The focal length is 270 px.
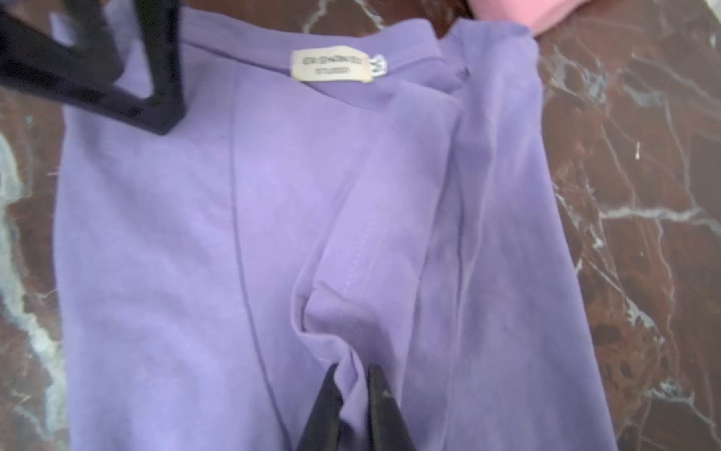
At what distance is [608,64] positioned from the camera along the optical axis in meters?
0.188

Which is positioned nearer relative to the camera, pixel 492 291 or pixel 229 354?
pixel 229 354

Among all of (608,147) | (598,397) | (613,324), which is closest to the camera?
(598,397)

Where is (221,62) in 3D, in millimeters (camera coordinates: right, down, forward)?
(-64, -70, 121)

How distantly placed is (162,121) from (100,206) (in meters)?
0.036

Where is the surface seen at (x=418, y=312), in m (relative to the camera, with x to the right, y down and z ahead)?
(0.024, 0.035, 0.117)

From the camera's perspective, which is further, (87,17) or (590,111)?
(590,111)

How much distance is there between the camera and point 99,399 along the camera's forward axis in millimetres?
84

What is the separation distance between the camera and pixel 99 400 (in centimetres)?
8.4

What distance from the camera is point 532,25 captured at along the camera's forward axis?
14.3 cm

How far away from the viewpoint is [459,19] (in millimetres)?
155

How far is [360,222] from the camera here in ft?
0.372

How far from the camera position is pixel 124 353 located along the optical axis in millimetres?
87

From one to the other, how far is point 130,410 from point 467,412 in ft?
0.404

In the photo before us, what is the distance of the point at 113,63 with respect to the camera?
11.0cm

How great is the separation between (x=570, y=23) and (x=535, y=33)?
0.059 m

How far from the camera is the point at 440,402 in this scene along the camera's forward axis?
111mm

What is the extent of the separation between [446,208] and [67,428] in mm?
164

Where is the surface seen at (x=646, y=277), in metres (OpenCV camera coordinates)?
(0.164, 0.028, 0.160)

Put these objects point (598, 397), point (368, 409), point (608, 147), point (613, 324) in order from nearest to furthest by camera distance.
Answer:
point (368, 409) → point (598, 397) → point (613, 324) → point (608, 147)

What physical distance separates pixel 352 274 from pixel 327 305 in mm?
14

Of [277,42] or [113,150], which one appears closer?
[113,150]

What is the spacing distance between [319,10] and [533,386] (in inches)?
8.09
